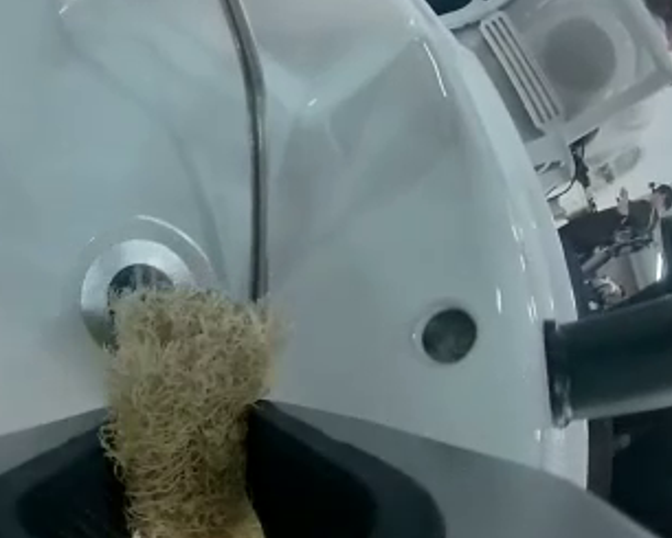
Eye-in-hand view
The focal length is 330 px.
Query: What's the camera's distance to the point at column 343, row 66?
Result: Its depth is about 0.232 m.
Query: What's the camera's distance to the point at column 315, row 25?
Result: Its depth is about 0.218 m.
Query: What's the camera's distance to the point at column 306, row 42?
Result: Its depth is about 0.224 m.
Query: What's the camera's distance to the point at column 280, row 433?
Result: Its depth is about 0.081 m.
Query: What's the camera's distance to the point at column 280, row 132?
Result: Its depth is about 0.225 m.
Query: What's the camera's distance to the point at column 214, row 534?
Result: Its depth is about 0.086 m.
